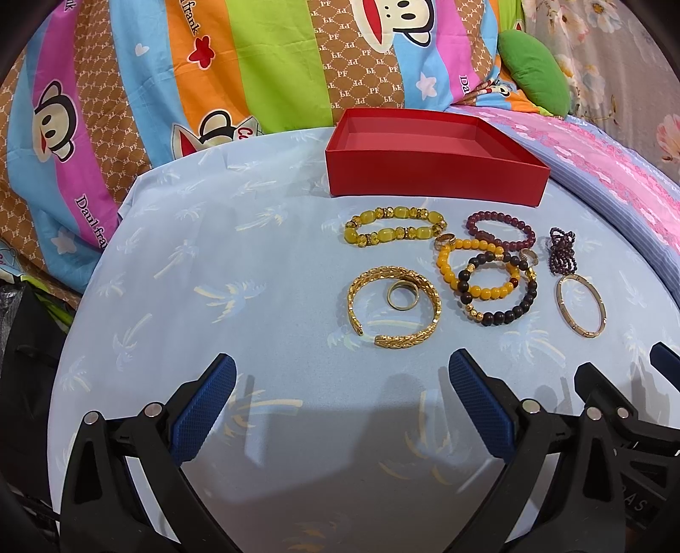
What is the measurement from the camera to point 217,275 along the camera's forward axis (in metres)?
0.19

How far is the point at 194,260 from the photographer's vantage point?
211 millimetres

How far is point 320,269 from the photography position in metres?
0.19

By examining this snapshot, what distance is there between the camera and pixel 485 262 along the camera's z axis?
16.5 cm

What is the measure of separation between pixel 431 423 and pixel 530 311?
10.5 cm

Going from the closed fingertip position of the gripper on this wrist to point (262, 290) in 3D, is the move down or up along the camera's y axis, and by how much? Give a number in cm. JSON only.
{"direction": "up", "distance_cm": 2.5}

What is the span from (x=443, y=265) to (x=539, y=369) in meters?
0.10

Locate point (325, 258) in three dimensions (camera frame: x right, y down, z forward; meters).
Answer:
(-0.011, -0.013, 0.196)

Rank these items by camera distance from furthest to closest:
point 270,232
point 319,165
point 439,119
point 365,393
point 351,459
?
point 439,119
point 319,165
point 270,232
point 365,393
point 351,459

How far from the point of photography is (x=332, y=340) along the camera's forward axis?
14.8 centimetres

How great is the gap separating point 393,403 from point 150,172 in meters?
0.51

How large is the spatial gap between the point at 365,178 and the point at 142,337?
0.788ft

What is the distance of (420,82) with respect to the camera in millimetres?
388

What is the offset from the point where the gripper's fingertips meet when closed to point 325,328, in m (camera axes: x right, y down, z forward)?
(-0.008, -0.004, 0.024)

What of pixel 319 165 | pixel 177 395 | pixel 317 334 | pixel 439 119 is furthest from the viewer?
pixel 439 119

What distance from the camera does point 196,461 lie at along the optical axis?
0.10 m

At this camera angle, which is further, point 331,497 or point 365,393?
point 365,393

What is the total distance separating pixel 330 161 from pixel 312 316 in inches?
5.87

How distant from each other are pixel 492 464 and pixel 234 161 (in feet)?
1.52

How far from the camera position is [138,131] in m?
0.34

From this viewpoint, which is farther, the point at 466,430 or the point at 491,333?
the point at 491,333

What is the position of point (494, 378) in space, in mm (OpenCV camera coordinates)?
(57, 38, 79)

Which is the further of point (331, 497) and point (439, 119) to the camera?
point (439, 119)

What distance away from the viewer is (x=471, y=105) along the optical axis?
18.63 inches

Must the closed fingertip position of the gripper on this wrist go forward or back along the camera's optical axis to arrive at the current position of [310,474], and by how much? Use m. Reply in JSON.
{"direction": "back", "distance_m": 0.034}

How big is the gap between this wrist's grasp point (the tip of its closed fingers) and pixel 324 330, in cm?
2.5

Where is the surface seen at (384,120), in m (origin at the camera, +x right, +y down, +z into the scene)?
(0.077, -0.270, 0.392)
